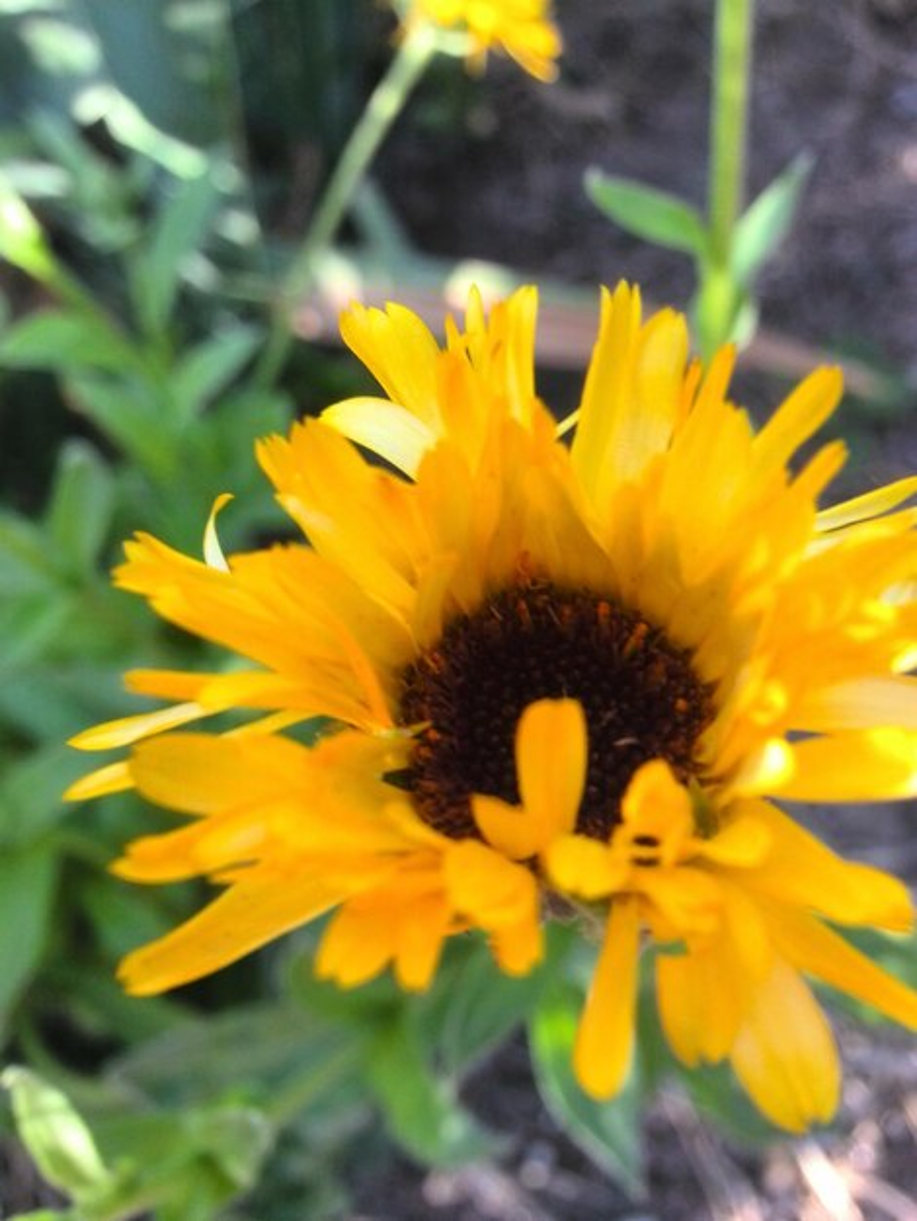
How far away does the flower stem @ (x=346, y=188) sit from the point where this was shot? 241 millimeters
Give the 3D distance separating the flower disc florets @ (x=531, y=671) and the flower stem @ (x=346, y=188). 95 millimeters
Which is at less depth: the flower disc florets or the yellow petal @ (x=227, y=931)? The yellow petal
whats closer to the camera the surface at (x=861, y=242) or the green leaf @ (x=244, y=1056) The green leaf @ (x=244, y=1056)
